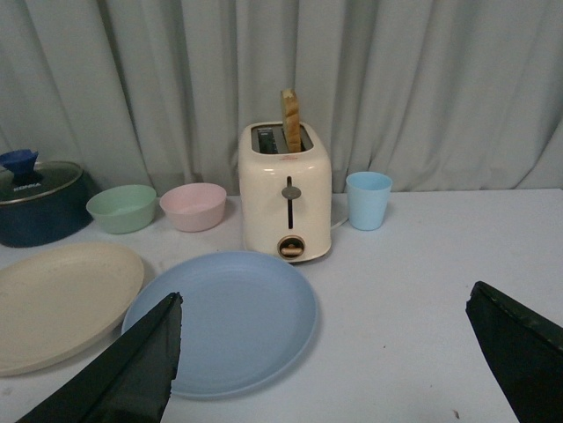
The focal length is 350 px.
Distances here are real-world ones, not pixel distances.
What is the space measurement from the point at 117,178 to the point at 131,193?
1.86 inches

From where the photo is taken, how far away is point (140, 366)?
2.97 inches

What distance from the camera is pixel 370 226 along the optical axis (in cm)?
59.8

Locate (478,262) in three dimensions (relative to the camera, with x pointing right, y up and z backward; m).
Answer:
(0.297, -0.070, -0.527)

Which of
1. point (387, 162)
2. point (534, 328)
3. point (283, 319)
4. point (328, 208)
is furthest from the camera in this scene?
point (387, 162)

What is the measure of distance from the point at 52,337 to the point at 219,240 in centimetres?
26.4

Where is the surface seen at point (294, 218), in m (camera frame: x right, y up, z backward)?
(0.017, -0.004, -0.477)

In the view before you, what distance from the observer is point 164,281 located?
1.525 feet

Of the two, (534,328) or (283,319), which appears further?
(283,319)

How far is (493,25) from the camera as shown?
536 mm

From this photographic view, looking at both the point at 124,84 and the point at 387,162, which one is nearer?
the point at 124,84

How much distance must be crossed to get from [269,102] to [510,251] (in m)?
0.459

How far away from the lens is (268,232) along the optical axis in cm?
48.7

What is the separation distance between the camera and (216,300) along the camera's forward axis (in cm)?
46.0

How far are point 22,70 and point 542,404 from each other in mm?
738

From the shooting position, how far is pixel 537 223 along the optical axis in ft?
2.023

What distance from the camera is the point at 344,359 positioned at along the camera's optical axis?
0.383 meters

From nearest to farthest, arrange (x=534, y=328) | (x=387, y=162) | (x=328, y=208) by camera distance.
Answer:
(x=534, y=328), (x=328, y=208), (x=387, y=162)

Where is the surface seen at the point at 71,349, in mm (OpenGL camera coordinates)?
(-222, -141, -366)

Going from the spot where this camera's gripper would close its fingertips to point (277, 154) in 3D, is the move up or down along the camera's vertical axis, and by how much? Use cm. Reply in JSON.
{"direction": "up", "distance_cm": 10.9}

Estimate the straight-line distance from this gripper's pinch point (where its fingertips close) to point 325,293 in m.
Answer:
0.385

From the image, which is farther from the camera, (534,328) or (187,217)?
(187,217)

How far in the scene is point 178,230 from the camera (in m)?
0.613

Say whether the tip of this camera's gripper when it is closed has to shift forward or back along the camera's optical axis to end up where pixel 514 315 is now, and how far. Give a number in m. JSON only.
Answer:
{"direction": "back", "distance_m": 0.019}

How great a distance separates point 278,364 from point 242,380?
0.040 meters

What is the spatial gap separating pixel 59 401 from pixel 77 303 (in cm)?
46.2

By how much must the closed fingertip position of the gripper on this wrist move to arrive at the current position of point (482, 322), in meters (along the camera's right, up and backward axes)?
(0.046, -0.006, 0.007)
